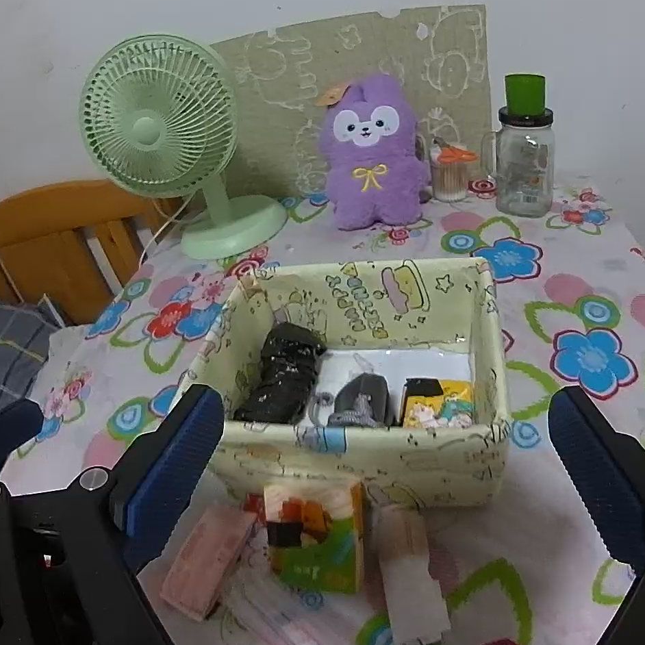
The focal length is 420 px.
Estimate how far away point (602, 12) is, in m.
0.495
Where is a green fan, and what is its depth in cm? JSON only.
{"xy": [157, 117], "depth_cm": 40.7}
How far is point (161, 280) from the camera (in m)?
0.541
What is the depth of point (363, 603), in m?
0.199
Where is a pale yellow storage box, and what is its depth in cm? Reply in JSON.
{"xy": [431, 299], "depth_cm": 32.6}
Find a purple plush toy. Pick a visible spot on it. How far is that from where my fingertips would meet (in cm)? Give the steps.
Where the fingertips would meet: pixel (388, 388), depth ≈ 12.9 cm
Purple plush toy: pixel (367, 138), depth ≈ 54.3 cm
Ahead = object depth - fingertip depth = 54.3 - 12.9 = 41.4 cm
Right of the fingertips ≈ -2.5 cm
Down from the fingertips ≈ -21.5 cm
Total distance = √(ahead² + right² + down²) = √(41.4² + (-2.5)² + (-21.5)²) = 46.7 cm
